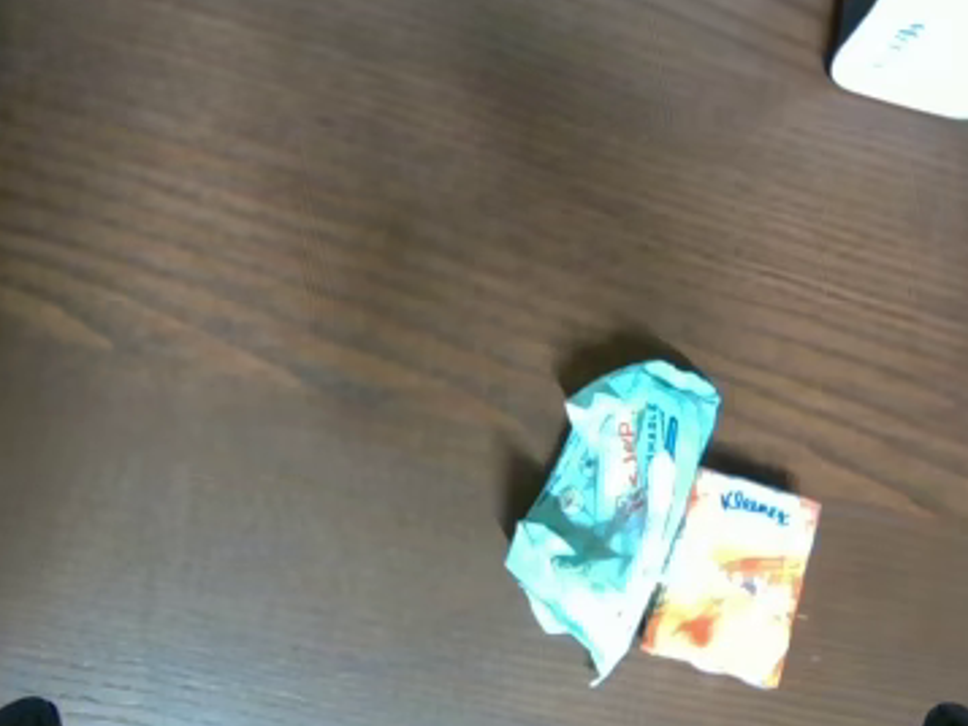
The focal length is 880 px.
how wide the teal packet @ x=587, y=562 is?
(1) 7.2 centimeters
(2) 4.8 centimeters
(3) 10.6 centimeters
2
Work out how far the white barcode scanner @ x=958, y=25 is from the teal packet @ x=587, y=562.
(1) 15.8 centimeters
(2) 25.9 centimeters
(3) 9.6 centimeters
2
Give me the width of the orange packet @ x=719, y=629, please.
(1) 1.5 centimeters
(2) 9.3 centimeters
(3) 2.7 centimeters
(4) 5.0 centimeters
4
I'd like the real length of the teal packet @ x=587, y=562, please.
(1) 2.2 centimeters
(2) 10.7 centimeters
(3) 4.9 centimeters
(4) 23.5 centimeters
2
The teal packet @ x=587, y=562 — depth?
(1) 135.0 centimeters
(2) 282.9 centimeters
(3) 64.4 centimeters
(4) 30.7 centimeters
4
